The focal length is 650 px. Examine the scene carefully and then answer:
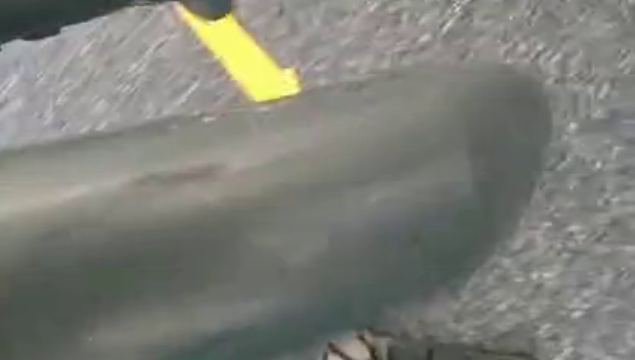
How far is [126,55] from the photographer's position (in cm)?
77.4

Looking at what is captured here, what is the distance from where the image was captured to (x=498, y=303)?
589 millimetres

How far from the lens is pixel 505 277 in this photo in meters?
0.587

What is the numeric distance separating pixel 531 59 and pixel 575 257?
181 mm

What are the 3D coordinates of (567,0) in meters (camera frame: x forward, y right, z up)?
(0.575, 0.228, 0.164)

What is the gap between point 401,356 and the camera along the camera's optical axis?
1.975 feet

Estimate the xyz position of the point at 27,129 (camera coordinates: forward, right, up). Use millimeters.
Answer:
(839, -375, 67)

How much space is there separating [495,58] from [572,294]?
0.728 ft

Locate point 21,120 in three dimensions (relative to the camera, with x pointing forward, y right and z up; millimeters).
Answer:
(837, -382, 78)

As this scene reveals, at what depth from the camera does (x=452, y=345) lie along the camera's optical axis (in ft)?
1.976

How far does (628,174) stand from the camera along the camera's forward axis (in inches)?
21.69

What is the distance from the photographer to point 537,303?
576 mm

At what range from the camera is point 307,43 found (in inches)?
26.60

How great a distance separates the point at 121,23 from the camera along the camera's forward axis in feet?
2.609
